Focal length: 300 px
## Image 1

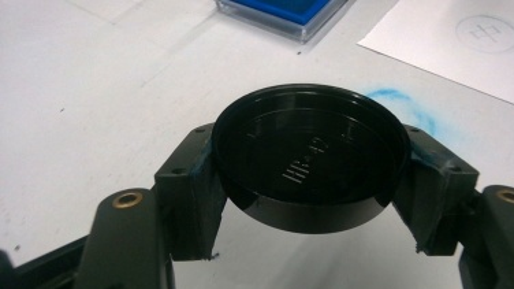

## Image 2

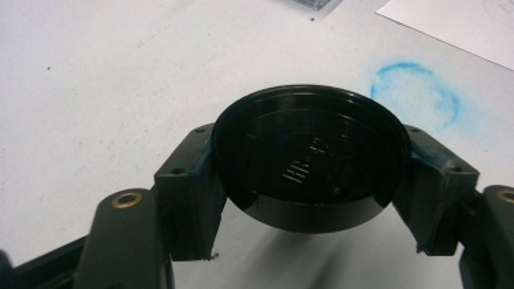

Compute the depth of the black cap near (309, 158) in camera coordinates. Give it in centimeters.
9.4 cm
